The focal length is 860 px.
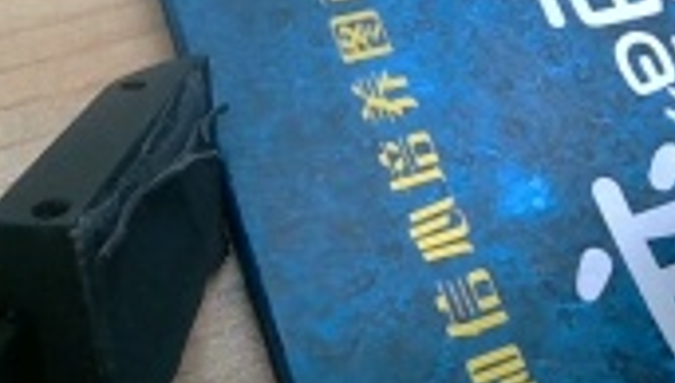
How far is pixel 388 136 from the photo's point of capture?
0.095 meters

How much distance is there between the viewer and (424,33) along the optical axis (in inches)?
3.94

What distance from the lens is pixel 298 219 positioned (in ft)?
0.296

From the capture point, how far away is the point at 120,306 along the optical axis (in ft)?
0.223

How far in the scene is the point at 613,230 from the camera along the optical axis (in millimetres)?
93

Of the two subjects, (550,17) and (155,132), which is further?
(550,17)

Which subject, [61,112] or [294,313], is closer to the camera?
[294,313]

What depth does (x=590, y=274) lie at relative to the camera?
0.091 metres

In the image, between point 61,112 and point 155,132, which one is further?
point 61,112

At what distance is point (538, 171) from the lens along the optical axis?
95mm

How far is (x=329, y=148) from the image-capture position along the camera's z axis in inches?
3.68

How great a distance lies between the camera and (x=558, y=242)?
92mm

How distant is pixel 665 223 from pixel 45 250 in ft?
0.215

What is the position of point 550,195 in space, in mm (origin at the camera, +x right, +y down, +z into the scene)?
(24, 0, 94)

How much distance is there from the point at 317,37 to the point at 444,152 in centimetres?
2.0

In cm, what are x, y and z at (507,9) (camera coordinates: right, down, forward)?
(2.1, -2.2, 10.3)

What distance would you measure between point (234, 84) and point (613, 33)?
1.89 inches

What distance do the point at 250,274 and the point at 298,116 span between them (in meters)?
0.018

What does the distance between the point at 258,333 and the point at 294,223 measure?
0.041ft

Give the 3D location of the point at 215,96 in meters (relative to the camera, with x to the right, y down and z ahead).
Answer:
(-0.013, -0.010, 0.094)
